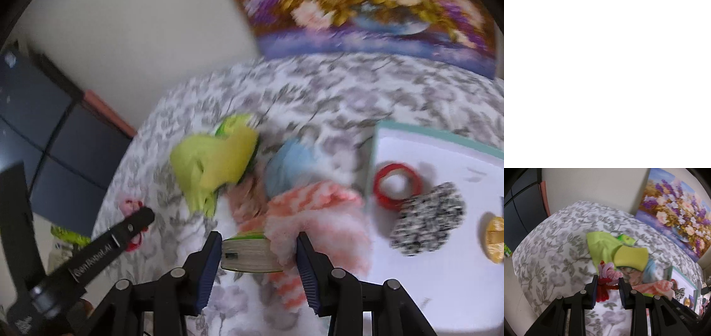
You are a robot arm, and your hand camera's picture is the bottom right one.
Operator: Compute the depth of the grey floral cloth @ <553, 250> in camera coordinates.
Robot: It's about 26.3 centimeters away.
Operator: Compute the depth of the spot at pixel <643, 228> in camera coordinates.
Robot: It's about 39.1 centimeters away.
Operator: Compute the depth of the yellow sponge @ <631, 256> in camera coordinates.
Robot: It's about 21.8 centimeters away.
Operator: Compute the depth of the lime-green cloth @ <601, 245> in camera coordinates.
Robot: It's about 27.6 centimeters away.
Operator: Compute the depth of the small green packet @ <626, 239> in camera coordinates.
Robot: It's about 28.9 centimeters away.
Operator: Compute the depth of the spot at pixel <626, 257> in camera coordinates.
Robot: It's about 22.1 centimeters away.
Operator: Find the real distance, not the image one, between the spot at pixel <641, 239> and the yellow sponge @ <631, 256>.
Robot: Just about 17.2 centimeters.
